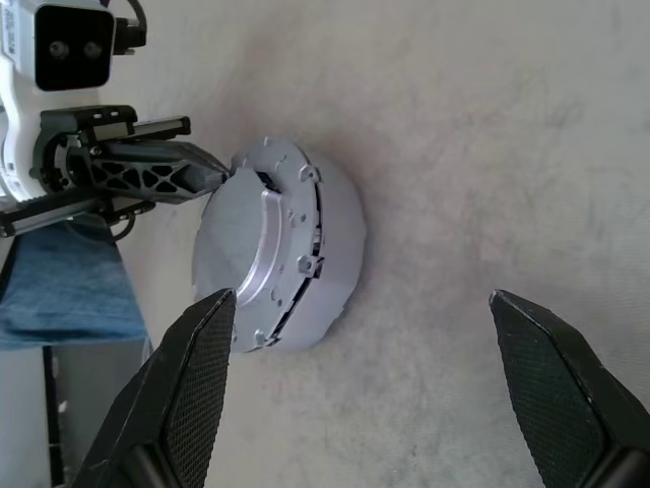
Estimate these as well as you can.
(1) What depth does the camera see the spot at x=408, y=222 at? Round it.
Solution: The depth is 17 centimetres.
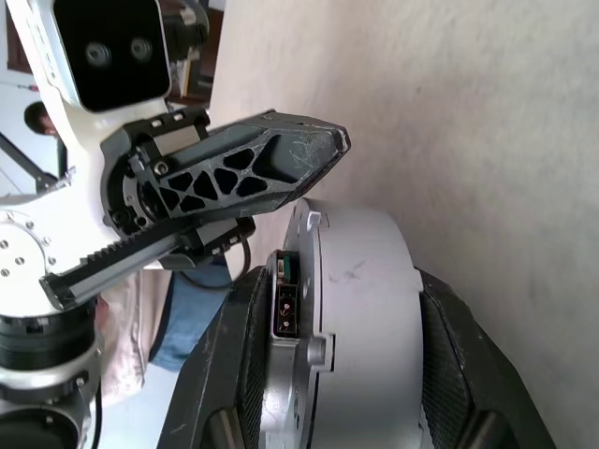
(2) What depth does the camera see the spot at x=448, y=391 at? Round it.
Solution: The depth is 6 centimetres.
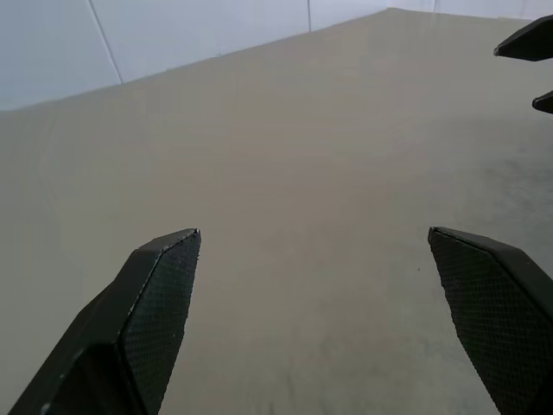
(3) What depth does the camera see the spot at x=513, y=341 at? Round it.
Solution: The depth is 7 centimetres.
